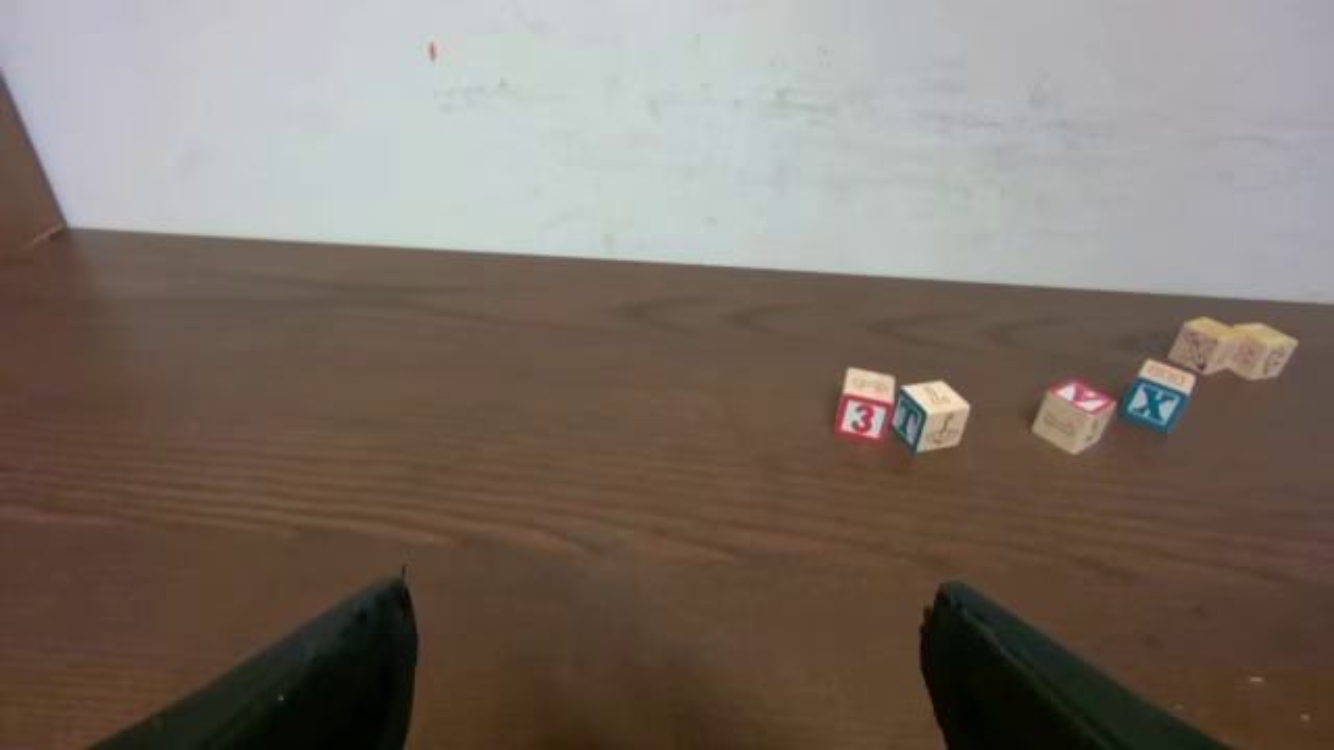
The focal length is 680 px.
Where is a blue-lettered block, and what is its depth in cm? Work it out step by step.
Position in the image: (1164, 384)
Edges: (1147, 425), (1168, 368)
Size in the image = sqrt((1168 - 1147)**2 + (425 - 368)**2) = 61 px
Real size ~ 3.8 cm
Depth = focal length * real size / size in the image = 680 * 3.8 / 61 = 42.4 cm
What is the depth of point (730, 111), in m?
0.54
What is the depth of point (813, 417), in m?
0.43
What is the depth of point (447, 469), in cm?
36.8
